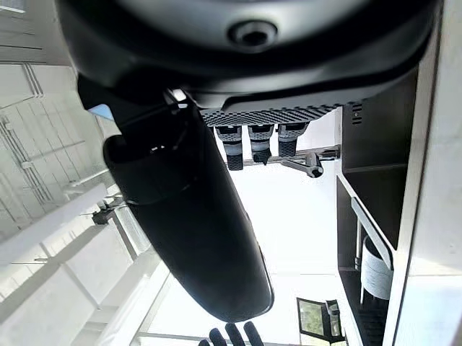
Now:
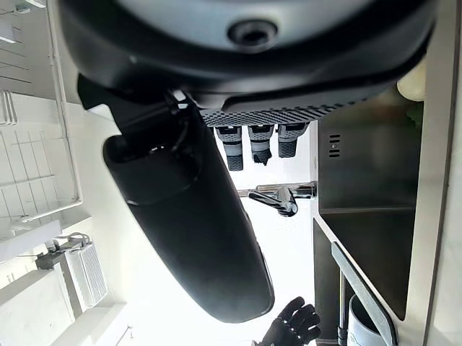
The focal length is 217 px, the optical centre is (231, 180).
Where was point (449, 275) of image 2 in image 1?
[420, 228]
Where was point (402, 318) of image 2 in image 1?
[396, 249]
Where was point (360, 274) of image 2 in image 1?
[371, 221]
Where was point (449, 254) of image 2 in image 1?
[420, 217]
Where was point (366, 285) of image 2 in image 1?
[375, 228]
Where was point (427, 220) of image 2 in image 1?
[411, 197]
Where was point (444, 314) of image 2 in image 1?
[416, 248]
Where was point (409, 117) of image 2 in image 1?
hidden
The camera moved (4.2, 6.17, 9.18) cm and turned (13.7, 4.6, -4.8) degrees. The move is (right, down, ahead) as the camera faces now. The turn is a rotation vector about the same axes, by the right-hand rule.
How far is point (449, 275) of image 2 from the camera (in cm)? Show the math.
Match in image 1: (420, 228)
Lens distortion: small
Corrected for the turn = (420, 228) rotated by (-13.7, -4.6, 4.8) degrees = (400, 297)
Disparity in x = 400 - 449 = -49 px
Pixels from centre = 400 - 231 = 169 px
Depth = (focal length × move right - pixels from centre × move ahead) / disparity = (217 × 4.2 - 169 × 9.18) / (-49) = (911.4 - 1551.42) / (-49) = -640.02 / (-49) = 13.1 cm
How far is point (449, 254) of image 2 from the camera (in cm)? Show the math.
Match in image 1: (420, 217)
Lens distortion: small
Corrected for the turn = (420, 217) rotated by (-13.7, -4.6, 4.8) degrees = (399, 285)
Disparity in x = 399 - 449 = -50 px
Pixels from centre = 399 - 231 = 168 px
Depth = (focal length × move right - pixels from centre × move ahead) / disparity = (217 × 4.2 - 168 × 9.18) / (-50) = (911.4 - 1542.24) / (-50) = -630.84 / (-50) = 12.6 cm
